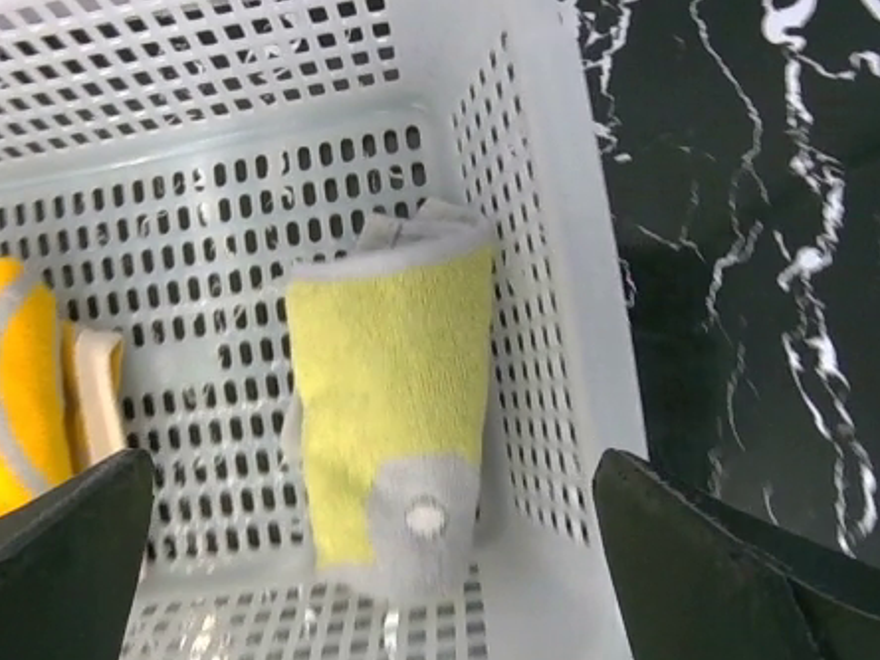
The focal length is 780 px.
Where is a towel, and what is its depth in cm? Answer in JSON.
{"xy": [393, 320], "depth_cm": 25.4}
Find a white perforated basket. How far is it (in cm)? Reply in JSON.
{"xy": [163, 108], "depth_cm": 32.5}
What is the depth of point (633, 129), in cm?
32.6
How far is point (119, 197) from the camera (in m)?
0.351
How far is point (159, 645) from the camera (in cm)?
28.9
